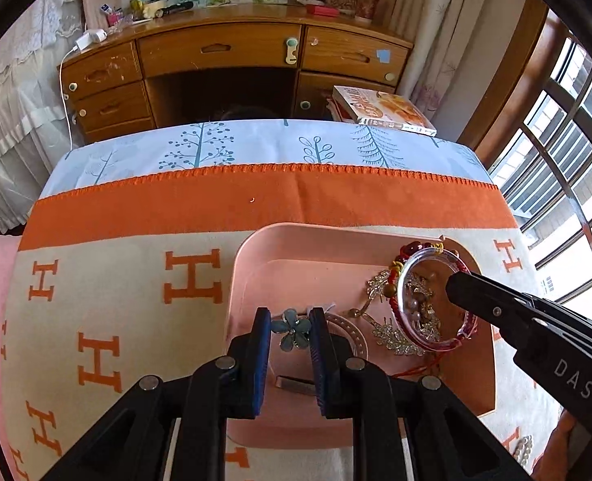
[request] How much farther than the point at column 470, row 213 is the wooden desk at column 222, row 55 from the camera? Tell me briefly. (Use unknown if it's out of view.)
[reply] by 318 millimeters
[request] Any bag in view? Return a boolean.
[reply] false
[request] How far back from the lens is the point at column 394, row 415? Tell me briefly.
[reply] Close to 51 millimeters.
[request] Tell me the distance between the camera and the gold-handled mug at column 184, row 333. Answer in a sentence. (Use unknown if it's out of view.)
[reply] unknown
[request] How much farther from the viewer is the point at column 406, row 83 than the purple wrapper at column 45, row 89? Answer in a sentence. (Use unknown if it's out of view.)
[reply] unknown
